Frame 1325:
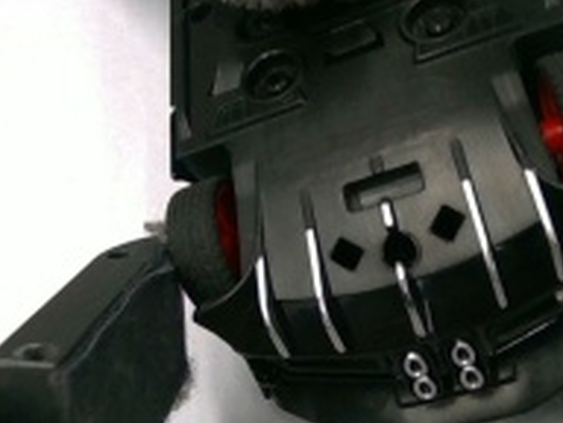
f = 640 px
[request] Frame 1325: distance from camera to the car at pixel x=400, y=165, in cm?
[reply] 7.5
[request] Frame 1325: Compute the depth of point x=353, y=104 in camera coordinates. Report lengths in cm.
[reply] 8.2
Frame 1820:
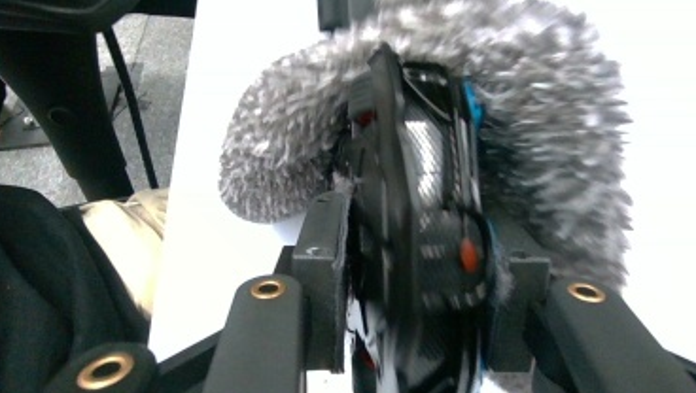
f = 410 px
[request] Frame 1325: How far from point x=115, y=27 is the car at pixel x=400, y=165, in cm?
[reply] 10.7
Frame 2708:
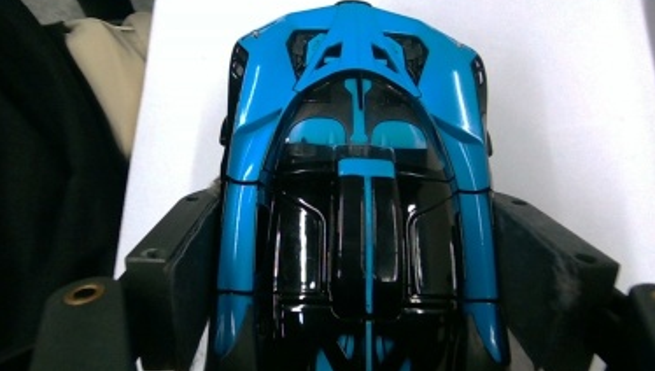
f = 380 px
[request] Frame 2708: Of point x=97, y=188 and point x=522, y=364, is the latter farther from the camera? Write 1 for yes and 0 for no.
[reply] 0
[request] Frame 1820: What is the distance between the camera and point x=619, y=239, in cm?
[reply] 8.3
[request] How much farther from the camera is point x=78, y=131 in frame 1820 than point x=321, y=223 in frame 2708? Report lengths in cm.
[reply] 35.7
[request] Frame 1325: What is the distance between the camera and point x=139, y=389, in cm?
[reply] 7.6
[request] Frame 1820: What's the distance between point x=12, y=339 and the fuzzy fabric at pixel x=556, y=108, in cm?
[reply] 29.9
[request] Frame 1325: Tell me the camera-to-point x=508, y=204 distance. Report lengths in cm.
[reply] 6.9
